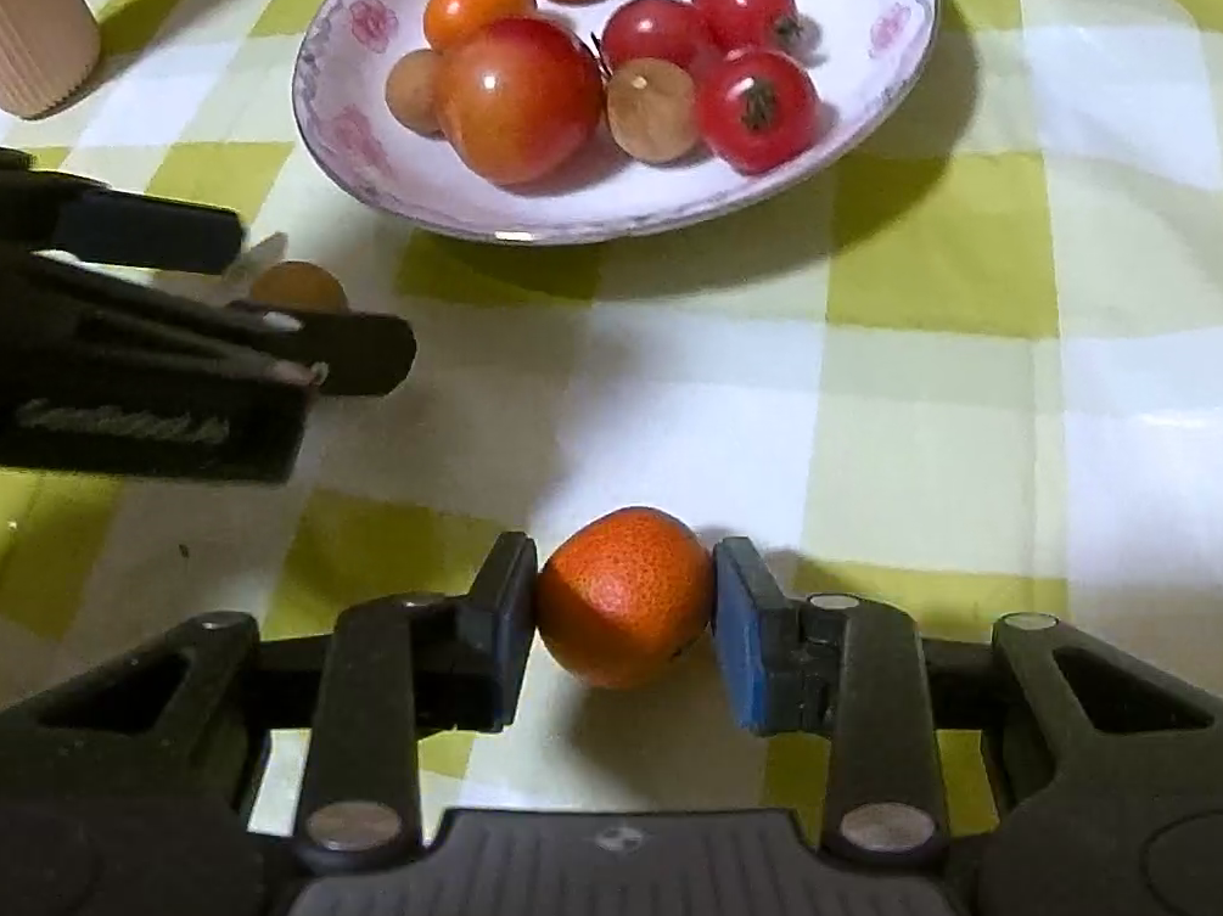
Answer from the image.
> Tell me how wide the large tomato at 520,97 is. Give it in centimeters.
4.2 cm
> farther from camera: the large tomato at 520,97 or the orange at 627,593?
The large tomato
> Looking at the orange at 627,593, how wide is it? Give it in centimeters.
2.9 cm
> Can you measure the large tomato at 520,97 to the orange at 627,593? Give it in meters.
0.132 m
